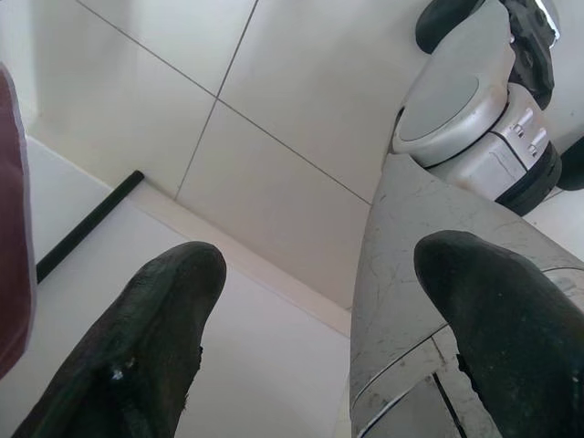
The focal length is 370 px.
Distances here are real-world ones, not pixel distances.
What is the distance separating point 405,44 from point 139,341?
2.055 feet

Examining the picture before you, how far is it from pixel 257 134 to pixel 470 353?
0.748m

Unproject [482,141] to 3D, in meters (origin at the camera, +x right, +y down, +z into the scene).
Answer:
(0.109, -0.041, 0.212)

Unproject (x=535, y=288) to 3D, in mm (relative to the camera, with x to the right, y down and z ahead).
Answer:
(44, 14, 67)

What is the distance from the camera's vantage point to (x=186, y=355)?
0.077 m

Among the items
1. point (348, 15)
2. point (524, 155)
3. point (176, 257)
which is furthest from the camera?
point (348, 15)

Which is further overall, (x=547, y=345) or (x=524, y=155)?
(x=524, y=155)

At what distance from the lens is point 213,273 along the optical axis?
9.7cm

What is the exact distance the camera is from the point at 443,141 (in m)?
0.217

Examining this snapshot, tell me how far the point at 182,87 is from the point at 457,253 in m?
0.814

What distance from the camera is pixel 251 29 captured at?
2.162 ft

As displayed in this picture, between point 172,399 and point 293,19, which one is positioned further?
point 293,19

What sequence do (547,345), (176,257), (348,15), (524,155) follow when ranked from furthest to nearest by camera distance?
(348,15) → (524,155) → (176,257) → (547,345)

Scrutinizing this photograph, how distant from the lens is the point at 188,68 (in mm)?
762

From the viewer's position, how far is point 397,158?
23.2cm

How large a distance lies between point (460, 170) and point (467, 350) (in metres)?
0.153

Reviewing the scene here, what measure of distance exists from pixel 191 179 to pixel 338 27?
52.4 centimetres

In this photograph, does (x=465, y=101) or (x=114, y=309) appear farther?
(x=465, y=101)

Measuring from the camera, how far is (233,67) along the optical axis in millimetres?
715

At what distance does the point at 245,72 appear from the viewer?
2.332 ft

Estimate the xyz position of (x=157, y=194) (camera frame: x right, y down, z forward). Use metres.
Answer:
(-0.384, -0.055, 1.055)

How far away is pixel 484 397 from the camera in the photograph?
0.251 feet

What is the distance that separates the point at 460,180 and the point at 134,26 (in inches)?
30.04
